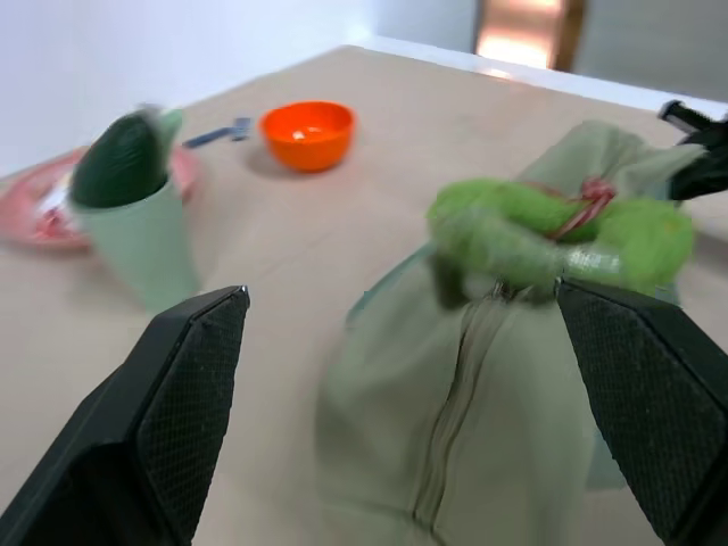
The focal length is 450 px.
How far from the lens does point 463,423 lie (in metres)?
0.183

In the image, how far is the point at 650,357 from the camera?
0.070 metres

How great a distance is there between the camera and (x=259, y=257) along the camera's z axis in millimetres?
413

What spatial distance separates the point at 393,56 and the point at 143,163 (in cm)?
70.9

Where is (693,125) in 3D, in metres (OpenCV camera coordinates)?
(0.255, -0.115, 0.347)

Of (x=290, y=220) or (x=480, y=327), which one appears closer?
(x=480, y=327)

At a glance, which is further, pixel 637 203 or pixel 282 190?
pixel 282 190

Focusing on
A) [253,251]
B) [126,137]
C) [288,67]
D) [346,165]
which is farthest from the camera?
[288,67]

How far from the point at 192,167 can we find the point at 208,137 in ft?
0.319

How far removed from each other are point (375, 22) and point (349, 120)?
590 millimetres

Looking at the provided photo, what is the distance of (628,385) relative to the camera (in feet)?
0.248

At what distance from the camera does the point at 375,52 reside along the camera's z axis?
89.9 cm

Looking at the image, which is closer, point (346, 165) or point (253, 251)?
point (253, 251)

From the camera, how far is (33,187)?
0.501 meters

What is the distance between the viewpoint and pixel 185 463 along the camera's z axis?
2.67 inches

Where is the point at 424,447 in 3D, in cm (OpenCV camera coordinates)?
(2.6, 7.7, 19.7)

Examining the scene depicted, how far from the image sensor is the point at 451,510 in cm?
19.2

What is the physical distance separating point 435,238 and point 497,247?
27mm

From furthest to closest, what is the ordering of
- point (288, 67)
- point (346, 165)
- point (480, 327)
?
point (288, 67)
point (346, 165)
point (480, 327)

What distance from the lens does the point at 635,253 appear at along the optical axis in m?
0.170

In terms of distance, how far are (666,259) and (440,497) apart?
134 millimetres

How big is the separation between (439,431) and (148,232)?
0.241 m

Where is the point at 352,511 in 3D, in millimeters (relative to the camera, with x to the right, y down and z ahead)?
(-7, 119, 223)
